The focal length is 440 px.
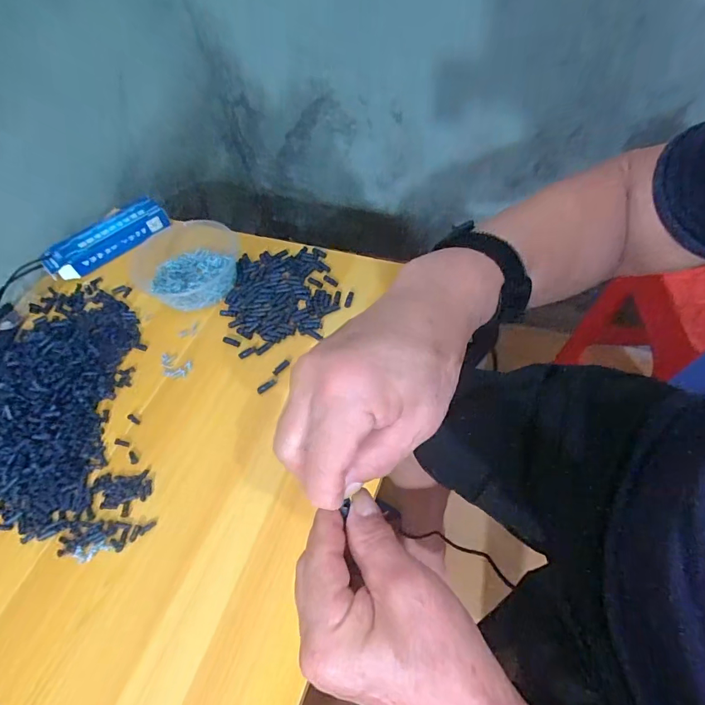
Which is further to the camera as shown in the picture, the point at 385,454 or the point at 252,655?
the point at 252,655

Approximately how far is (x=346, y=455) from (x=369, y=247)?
976 mm

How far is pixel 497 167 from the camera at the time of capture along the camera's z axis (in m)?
0.873

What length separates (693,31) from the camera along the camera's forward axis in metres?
0.616

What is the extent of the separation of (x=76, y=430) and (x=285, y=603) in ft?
1.017

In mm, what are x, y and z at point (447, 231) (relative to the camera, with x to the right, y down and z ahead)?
(227, -286, 1045)

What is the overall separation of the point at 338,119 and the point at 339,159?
0.087 m

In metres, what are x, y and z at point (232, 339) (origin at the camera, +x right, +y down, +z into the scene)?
(-0.152, -0.016, 0.565)

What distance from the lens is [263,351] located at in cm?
54.9

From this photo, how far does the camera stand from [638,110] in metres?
0.740

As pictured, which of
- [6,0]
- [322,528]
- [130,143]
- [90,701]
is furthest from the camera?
[130,143]

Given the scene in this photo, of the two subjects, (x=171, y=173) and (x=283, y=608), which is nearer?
(x=283, y=608)

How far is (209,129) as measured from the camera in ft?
3.048

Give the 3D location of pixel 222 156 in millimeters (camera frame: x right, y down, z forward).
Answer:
(-281, -422, 981)

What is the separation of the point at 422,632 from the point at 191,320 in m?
0.502

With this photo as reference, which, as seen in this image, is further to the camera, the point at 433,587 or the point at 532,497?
the point at 532,497

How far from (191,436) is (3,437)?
0.206 meters

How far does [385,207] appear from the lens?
1.005 m

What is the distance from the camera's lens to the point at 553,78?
0.701m

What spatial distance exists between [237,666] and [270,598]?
0.057m

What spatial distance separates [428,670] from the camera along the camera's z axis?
180 mm

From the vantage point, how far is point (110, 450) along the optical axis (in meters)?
0.494

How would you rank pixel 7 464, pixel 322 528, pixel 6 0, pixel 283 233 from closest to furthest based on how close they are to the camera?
1. pixel 322 528
2. pixel 7 464
3. pixel 6 0
4. pixel 283 233
